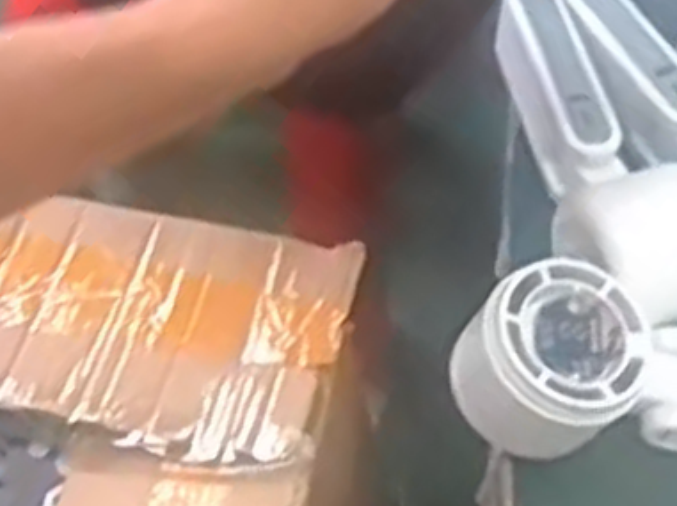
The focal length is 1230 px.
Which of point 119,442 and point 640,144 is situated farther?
point 119,442

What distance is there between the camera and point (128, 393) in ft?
2.326

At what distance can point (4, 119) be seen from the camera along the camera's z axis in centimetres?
37.8

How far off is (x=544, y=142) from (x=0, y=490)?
15.78 inches

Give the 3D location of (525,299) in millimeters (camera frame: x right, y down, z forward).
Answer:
(63, 15, 425)

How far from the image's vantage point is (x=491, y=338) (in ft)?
1.362

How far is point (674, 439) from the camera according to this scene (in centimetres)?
43.9

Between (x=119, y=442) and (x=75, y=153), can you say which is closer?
(x=75, y=153)

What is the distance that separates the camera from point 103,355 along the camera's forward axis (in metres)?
0.724

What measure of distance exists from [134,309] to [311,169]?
188mm

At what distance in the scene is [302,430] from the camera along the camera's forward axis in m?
0.679

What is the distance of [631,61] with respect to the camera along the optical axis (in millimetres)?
503

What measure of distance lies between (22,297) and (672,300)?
43.0cm

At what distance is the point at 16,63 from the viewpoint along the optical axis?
0.370 meters

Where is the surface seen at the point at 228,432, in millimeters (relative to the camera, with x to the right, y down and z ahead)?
(-61, 99, 690)

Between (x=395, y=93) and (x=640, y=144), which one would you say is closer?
(x=640, y=144)

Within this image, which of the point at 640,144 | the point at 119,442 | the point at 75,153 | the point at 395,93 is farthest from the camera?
the point at 395,93

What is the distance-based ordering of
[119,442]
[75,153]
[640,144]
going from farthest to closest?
[119,442] → [640,144] → [75,153]

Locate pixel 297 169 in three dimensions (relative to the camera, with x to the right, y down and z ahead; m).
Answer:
(-0.029, -0.059, 0.875)

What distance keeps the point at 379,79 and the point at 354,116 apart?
0.032m

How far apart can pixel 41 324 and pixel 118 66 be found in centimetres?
38.8

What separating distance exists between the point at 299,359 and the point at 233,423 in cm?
5.3

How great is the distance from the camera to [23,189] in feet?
1.322
